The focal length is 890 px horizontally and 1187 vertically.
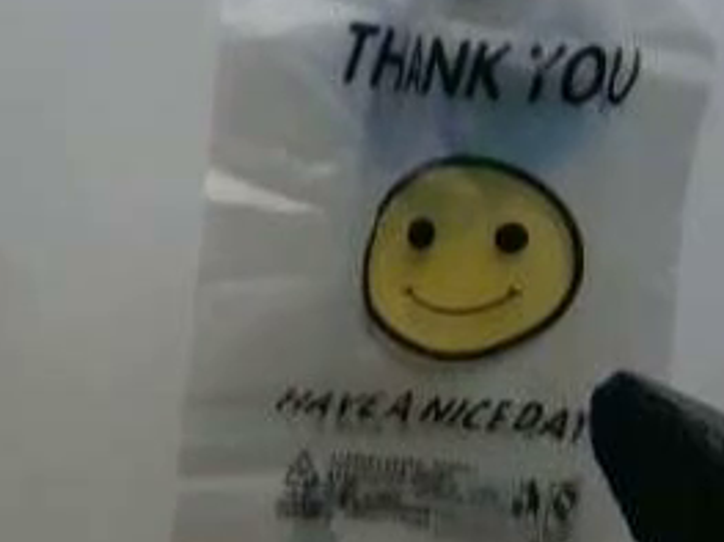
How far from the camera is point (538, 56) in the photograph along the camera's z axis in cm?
51.8

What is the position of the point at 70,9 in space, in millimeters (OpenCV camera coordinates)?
(-147, -100, 443)

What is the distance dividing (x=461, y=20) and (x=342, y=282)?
0.385ft

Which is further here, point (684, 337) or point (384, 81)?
point (684, 337)

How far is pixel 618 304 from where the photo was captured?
564mm

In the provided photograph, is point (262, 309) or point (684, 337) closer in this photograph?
point (262, 309)

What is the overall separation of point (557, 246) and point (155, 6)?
24.2cm

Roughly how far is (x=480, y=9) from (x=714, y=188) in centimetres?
17.4

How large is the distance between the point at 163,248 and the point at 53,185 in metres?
0.064

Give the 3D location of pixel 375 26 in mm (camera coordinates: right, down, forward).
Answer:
(4, -94, 486)

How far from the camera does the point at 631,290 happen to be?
567 millimetres

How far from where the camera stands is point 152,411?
48.6 cm

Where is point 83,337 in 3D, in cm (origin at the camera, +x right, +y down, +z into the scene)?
(-15.0, 2.6, 46.8)

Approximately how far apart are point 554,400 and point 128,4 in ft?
0.969

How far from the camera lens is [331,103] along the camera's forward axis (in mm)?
482

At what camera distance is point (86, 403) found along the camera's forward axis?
1.554ft

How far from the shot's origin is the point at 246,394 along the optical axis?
0.495 metres

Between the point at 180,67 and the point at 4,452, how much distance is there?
18.4cm

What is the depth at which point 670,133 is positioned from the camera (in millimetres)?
563

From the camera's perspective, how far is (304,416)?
50.4 centimetres
